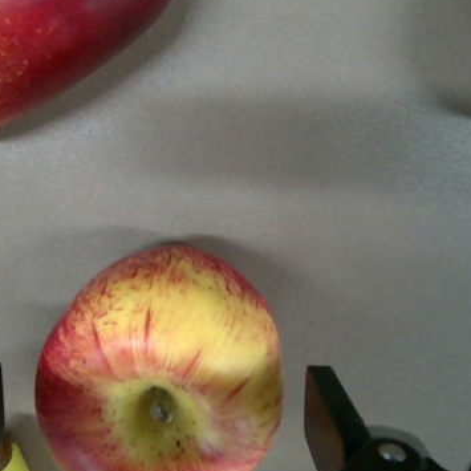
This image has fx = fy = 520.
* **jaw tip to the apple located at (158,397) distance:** 25 millimeters.
